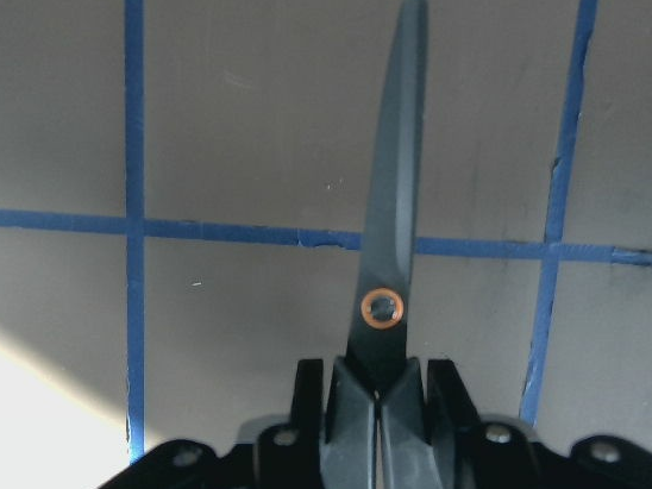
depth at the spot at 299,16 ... 29.5 cm.
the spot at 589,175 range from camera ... 31.3 cm.
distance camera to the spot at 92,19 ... 29.5 cm.
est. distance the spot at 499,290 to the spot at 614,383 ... 9.7 cm.
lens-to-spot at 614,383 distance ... 33.7 cm.
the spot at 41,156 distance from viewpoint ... 30.8 cm.
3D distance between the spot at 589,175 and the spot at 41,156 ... 30.6 cm.
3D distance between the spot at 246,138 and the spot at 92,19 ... 10.0 cm.
